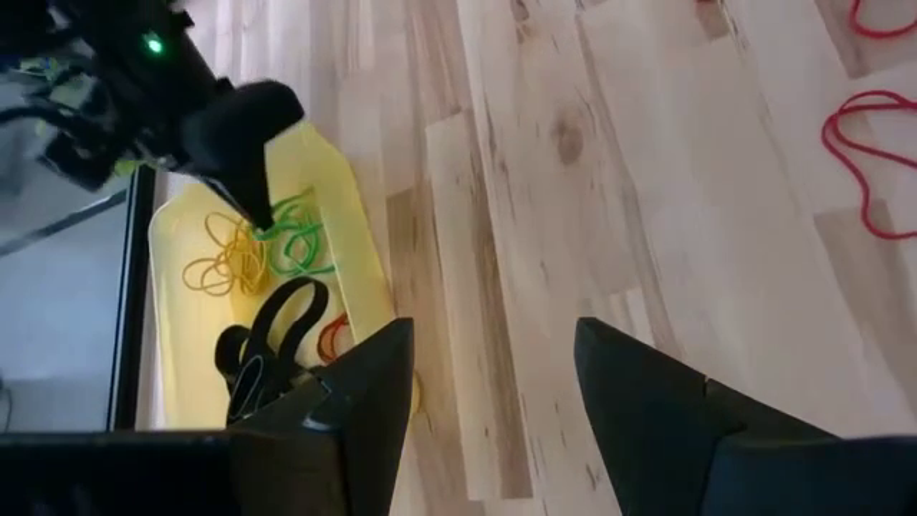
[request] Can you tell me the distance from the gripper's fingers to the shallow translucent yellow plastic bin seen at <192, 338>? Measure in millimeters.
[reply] I estimate 384 mm.
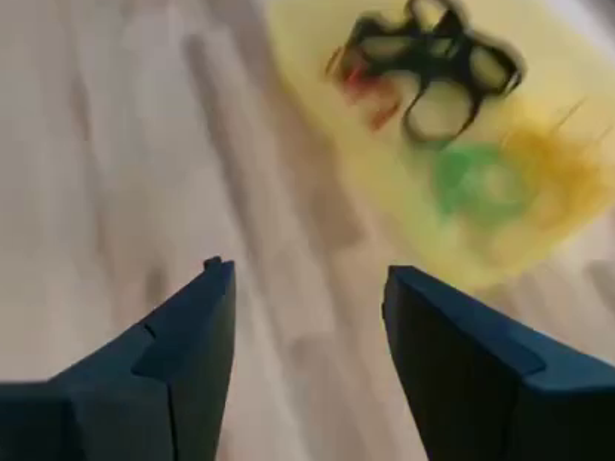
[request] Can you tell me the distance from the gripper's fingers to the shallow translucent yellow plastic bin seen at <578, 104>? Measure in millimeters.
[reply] I estimate 351 mm.
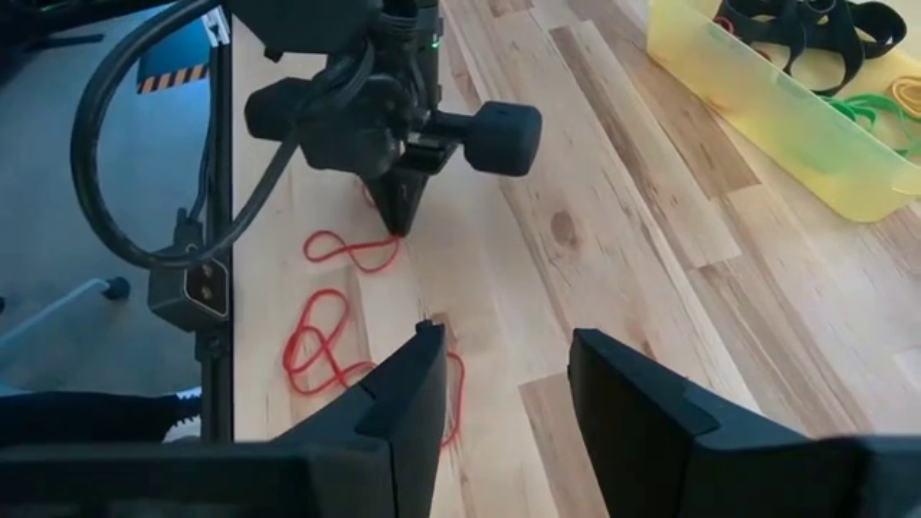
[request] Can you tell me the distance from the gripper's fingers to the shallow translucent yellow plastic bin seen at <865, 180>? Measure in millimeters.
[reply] I estimate 310 mm.
